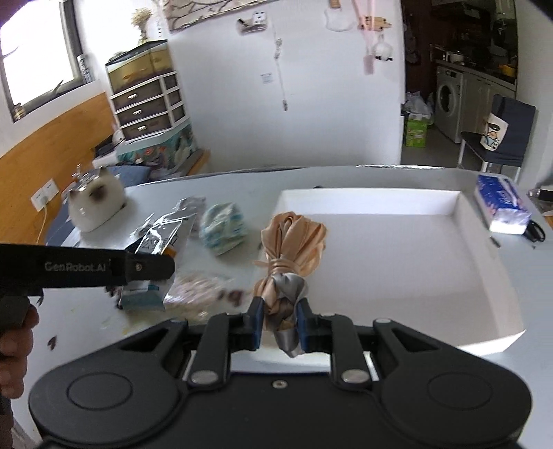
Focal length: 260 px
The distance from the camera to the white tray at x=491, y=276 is 0.27m.
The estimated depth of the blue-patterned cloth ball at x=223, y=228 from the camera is 0.40m.
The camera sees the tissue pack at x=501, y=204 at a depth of 0.32m.
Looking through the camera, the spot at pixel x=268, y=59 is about 1.04m away.
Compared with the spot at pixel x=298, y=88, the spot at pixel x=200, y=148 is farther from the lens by 0.30m.
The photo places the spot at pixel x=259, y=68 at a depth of 1.08m.
